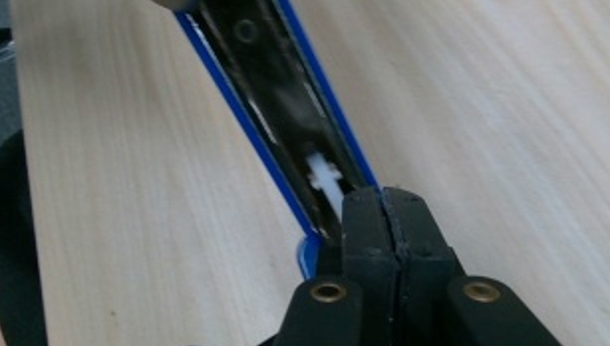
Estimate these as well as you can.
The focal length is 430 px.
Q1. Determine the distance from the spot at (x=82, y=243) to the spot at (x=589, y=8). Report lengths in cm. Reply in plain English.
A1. Straight-line distance, the spot at (x=82, y=243) to the spot at (x=589, y=8): 24.3 cm.

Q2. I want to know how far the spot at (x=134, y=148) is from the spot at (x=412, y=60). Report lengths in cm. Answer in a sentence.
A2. The spot at (x=412, y=60) lies at a distance from the spot at (x=134, y=148) of about 13.3 cm.

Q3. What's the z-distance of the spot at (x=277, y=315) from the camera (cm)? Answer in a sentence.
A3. The spot at (x=277, y=315) lies at roughly 16.1 cm from the camera.

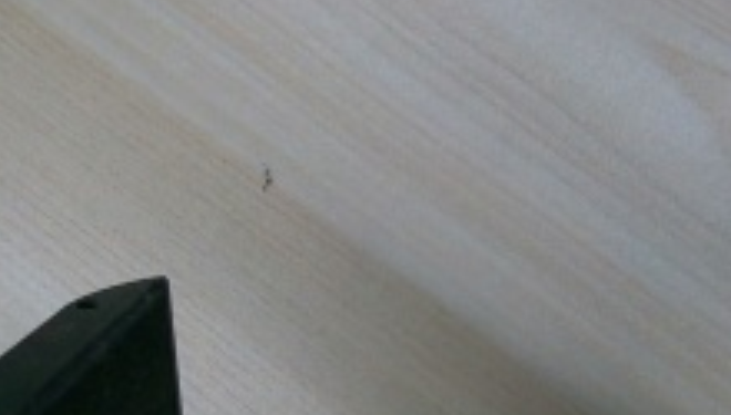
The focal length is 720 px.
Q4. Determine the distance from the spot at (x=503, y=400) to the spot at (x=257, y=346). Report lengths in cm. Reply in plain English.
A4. Straight-line distance, the spot at (x=503, y=400) to the spot at (x=257, y=346): 5.1 cm.

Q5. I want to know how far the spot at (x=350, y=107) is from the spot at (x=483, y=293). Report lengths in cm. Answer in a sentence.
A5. The spot at (x=483, y=293) lies at a distance from the spot at (x=350, y=107) of about 4.9 cm.

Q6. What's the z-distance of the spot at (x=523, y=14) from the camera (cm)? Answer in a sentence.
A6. The spot at (x=523, y=14) lies at roughly 15.4 cm from the camera.

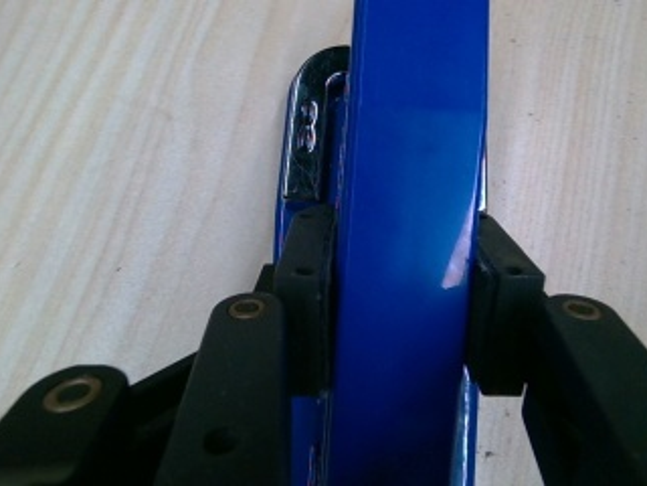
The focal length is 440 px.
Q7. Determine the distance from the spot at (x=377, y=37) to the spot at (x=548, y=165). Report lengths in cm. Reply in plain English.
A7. Straight-line distance, the spot at (x=377, y=37) to the spot at (x=548, y=165): 8.5 cm.

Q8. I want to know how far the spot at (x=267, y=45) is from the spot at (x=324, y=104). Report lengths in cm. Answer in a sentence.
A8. The spot at (x=324, y=104) lies at a distance from the spot at (x=267, y=45) of about 5.1 cm.

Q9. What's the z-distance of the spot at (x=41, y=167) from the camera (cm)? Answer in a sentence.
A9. The spot at (x=41, y=167) lies at roughly 13.4 cm from the camera.

